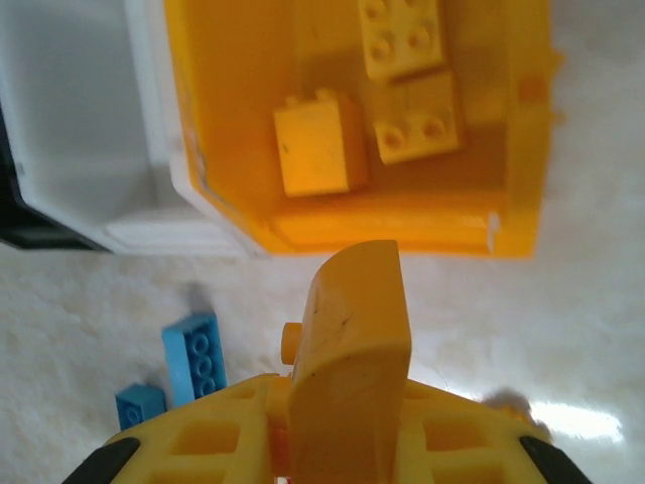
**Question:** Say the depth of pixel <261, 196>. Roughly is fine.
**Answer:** 0.18m

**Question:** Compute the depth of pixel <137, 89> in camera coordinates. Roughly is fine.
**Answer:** 0.26m

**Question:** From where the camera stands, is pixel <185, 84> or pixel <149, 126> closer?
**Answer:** pixel <185, 84>

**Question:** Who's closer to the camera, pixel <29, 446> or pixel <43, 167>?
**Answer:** pixel <43, 167>

